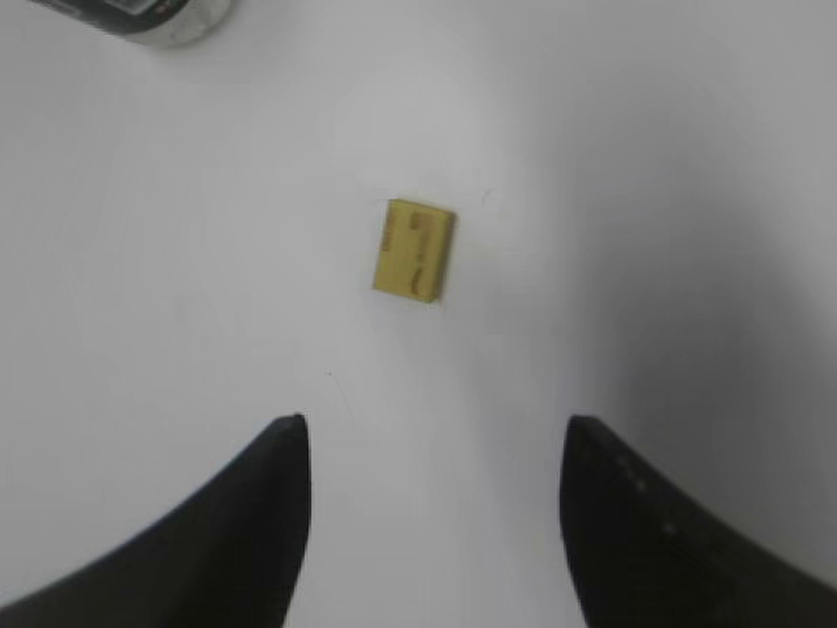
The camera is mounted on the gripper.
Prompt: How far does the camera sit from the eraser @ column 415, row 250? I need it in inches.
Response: Looks like 8.4 inches.

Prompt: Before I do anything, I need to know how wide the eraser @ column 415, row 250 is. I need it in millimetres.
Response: About 23 millimetres.

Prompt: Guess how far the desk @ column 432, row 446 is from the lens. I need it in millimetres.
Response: It's about 230 millimetres away.

